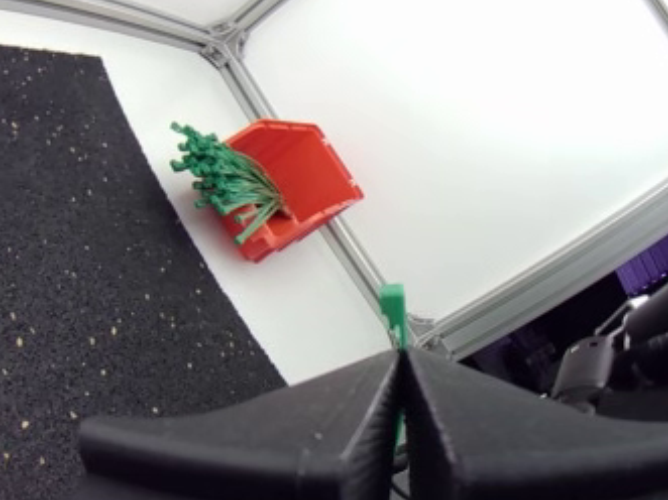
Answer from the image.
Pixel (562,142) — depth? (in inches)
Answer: Roughly 27.6 in.
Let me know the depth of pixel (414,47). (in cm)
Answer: The camera is 74.5 cm from pixel (414,47).
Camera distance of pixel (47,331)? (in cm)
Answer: 29.3 cm or so.
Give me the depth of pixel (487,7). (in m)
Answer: It's 0.686 m away.
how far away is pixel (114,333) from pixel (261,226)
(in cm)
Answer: ~23.1 cm
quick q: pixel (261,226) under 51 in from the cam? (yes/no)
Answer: Yes
